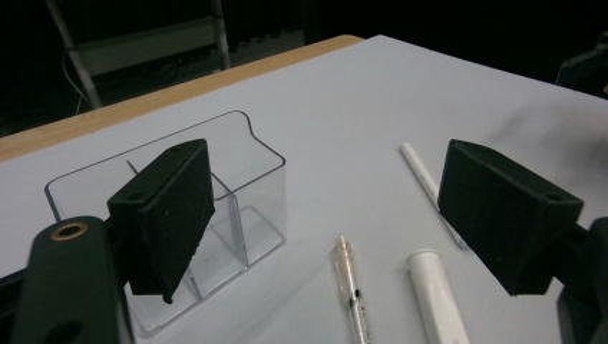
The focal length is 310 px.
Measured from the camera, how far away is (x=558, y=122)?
0.428 meters

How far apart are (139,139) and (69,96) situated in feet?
5.007

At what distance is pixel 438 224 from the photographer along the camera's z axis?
0.931 feet

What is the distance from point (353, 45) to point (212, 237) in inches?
22.98

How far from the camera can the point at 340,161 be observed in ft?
1.169

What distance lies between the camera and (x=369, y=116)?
437 mm

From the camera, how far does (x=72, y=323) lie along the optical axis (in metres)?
0.047

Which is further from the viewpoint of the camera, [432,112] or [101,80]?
[101,80]

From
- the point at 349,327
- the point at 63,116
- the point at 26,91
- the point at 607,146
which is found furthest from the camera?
the point at 63,116

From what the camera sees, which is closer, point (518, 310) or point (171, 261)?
point (171, 261)

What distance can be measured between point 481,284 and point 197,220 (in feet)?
0.766

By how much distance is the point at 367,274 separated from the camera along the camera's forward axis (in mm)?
242

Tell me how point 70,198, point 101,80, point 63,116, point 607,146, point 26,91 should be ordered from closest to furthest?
point 70,198 → point 607,146 → point 26,91 → point 63,116 → point 101,80

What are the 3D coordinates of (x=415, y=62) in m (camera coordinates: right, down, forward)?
(0.218, -0.211, 0.598)

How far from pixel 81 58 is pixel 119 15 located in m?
0.408

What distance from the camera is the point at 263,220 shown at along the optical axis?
22.6cm

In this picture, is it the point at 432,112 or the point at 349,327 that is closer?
the point at 349,327

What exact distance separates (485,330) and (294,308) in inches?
5.17

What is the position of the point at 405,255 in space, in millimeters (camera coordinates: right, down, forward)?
(85, 70, 257)

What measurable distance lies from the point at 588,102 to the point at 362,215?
0.448 metres

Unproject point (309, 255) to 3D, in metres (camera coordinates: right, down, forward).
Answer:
(0.005, 0.069, 0.255)

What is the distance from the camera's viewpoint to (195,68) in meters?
2.055

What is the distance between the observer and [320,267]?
0.810 feet
